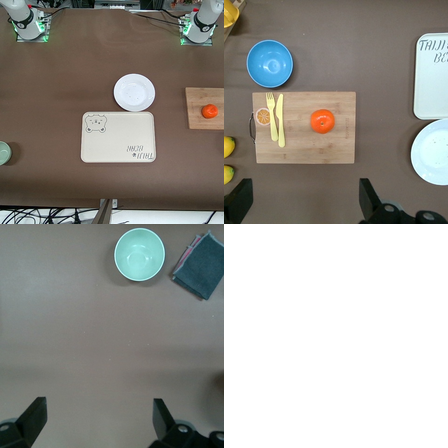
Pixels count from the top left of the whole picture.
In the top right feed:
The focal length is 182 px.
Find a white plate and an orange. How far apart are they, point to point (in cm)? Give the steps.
White plate: at (440, 151), depth ≈ 60.2 cm
Orange: at (322, 121), depth ≈ 52.4 cm
Difference in the image plane ≈ 41.2 cm
Depth difference = 60.2 − 52.4 = 7.8 cm
Total distance = √(difference in the image plane² + depth difference²) = √(41.2² + 7.8²) = 41.9 cm
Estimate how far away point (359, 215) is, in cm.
63.9
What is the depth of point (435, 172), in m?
0.605
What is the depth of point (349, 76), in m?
0.576
